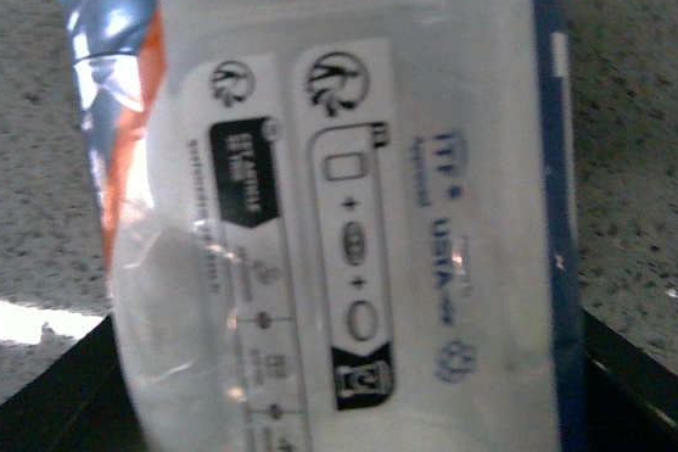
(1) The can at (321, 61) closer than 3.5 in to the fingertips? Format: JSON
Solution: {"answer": true}
